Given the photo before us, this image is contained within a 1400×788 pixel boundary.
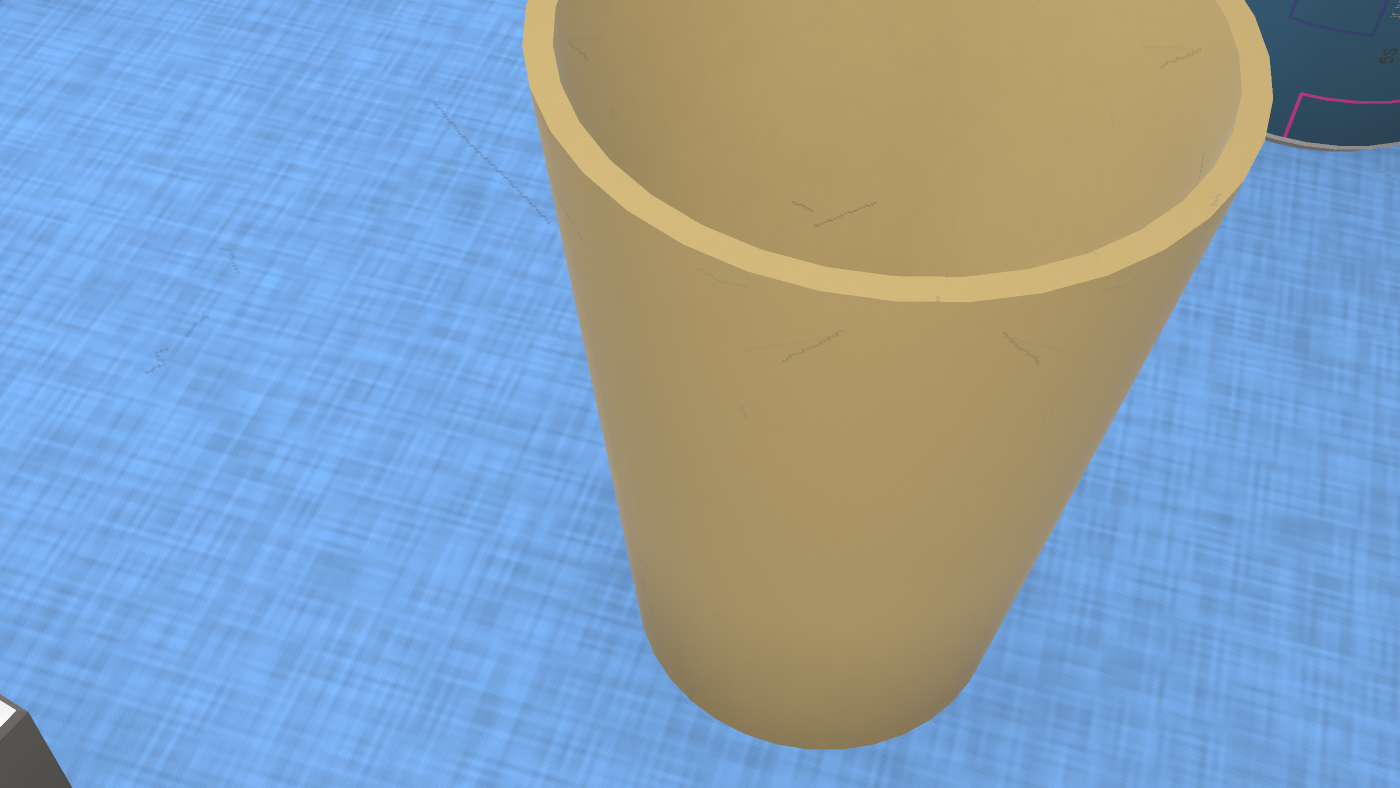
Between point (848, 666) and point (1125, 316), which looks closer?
point (1125, 316)

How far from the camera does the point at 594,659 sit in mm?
235

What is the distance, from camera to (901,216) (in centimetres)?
22.2

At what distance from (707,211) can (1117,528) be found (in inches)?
3.35

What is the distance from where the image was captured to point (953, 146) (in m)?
0.212

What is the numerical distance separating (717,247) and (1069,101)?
0.070 m

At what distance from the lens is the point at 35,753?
0.202 meters

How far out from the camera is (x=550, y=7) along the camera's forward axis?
0.167m

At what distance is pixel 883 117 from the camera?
8.37 inches

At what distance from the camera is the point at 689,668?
8.76 inches

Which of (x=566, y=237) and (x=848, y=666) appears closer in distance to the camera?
(x=566, y=237)

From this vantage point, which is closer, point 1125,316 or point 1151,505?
point 1125,316

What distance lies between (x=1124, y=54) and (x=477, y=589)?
0.390 feet

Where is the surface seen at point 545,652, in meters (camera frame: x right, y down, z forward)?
(-0.022, 0.037, 0.236)

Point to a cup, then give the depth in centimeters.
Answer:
(856, 403), 15.5 centimeters

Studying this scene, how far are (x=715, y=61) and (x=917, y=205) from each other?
0.036 m

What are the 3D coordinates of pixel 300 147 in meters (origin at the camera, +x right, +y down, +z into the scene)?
(-0.073, -0.045, 0.303)

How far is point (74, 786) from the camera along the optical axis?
221mm
